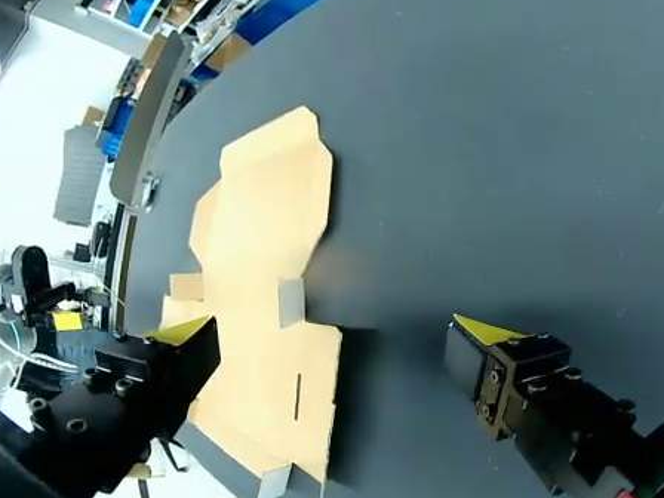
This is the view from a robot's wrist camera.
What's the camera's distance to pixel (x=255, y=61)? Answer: approx. 45.3 cm
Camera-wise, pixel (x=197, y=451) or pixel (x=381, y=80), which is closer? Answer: pixel (x=381, y=80)
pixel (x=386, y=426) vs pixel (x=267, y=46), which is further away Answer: pixel (x=267, y=46)
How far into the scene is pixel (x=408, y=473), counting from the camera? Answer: approx. 17.2 cm
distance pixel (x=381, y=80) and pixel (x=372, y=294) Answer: approx. 19.1 cm
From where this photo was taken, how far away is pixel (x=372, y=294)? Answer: approx. 22.4 cm
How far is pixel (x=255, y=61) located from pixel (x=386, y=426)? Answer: approx. 54.1 cm
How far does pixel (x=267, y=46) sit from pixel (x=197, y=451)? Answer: approx. 64.7 cm
